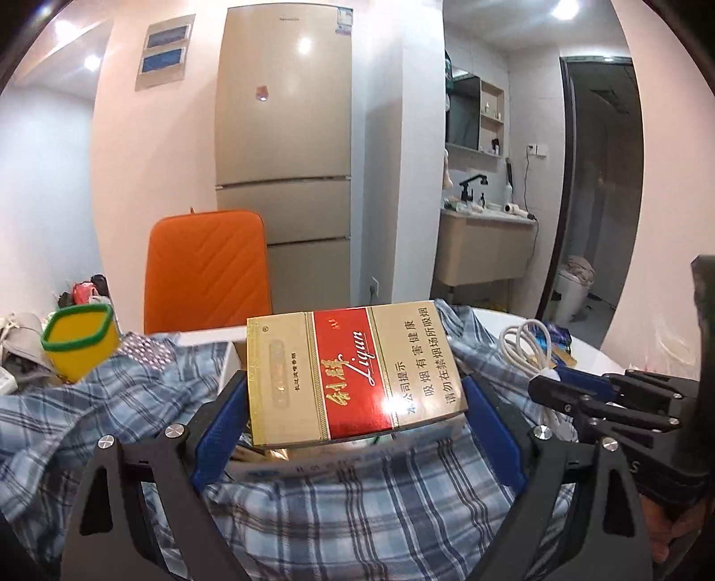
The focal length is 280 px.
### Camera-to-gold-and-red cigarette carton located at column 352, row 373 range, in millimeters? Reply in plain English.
The image puts the gold-and-red cigarette carton located at column 352, row 373 at a depth of 108 mm.

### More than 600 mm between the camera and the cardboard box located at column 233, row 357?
no

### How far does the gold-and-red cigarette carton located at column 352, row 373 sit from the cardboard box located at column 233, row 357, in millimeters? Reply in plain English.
The distance of the cardboard box located at column 233, row 357 from the gold-and-red cigarette carton located at column 352, row 373 is about 262 mm.

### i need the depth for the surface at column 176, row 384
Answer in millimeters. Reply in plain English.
The distance from the camera to the surface at column 176, row 384 comes out to 295 mm.

